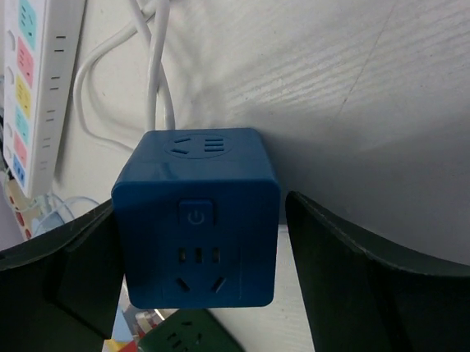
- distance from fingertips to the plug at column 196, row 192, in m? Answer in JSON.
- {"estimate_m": 0.043}
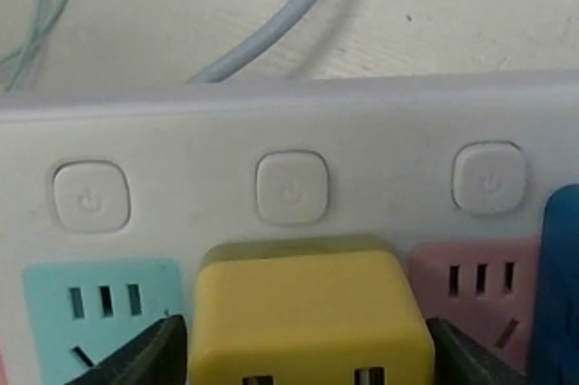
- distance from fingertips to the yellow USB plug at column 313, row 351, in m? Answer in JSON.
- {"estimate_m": 0.030}
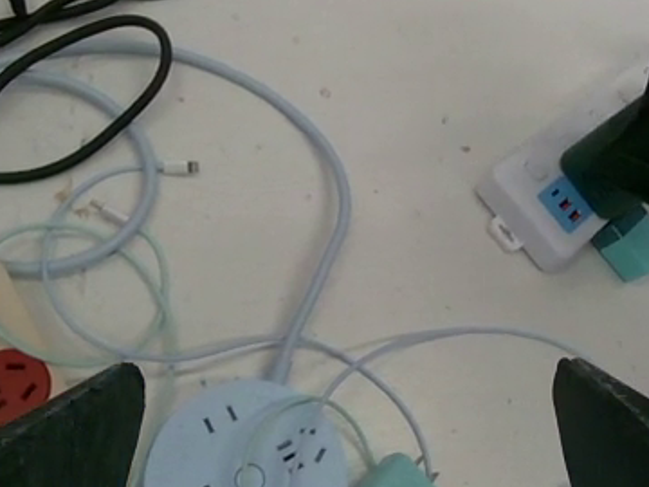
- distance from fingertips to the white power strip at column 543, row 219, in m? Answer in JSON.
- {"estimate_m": 0.346}
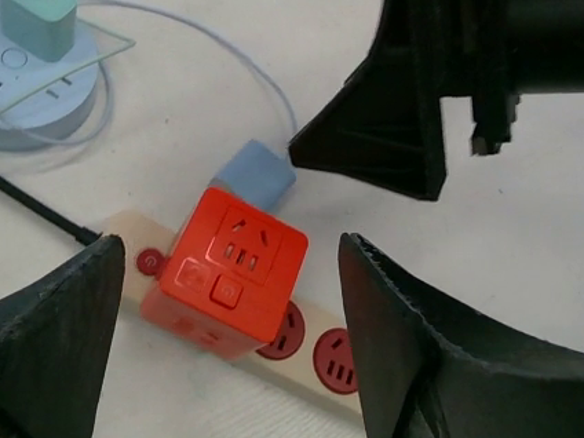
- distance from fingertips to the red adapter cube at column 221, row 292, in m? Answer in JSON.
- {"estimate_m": 0.100}
